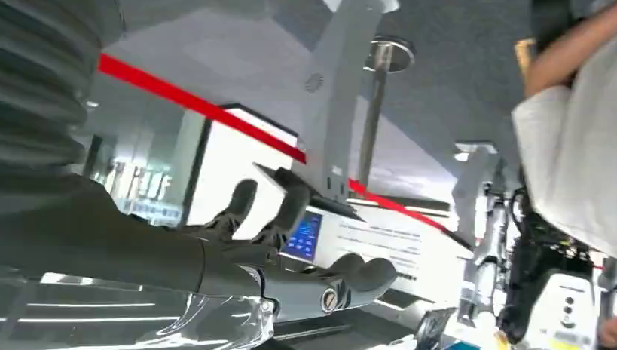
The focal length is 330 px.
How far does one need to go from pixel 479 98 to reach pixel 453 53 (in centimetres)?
59.3

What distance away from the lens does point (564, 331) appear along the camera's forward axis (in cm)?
137.4

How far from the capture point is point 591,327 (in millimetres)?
1366

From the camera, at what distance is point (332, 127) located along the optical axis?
130.6 centimetres

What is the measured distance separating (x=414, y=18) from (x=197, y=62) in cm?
172.7

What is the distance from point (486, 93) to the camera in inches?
87.34

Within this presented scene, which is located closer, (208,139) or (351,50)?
(351,50)

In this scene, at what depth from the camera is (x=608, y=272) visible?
1486mm

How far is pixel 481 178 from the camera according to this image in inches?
120.28

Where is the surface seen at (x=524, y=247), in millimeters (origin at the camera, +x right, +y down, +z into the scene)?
(1037, 345, 1557)

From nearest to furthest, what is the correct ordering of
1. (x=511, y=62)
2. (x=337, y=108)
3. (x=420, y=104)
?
(x=337, y=108)
(x=511, y=62)
(x=420, y=104)

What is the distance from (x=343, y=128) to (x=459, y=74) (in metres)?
1.164

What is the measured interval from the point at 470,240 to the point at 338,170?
2.150 m

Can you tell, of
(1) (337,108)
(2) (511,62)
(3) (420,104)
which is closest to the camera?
(1) (337,108)

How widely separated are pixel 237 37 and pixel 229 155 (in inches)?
55.57

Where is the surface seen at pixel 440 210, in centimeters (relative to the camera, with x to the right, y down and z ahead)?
(259.1, 70.4, 641.5)

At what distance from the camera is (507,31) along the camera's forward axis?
161.6 cm

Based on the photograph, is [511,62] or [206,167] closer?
[511,62]

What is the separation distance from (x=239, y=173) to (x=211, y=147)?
0.398m

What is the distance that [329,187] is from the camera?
1255 mm

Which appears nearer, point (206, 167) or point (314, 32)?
point (314, 32)

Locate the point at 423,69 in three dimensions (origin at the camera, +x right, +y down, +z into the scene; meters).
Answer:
(0.735, -0.676, 2.095)

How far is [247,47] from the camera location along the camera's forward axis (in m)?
2.253
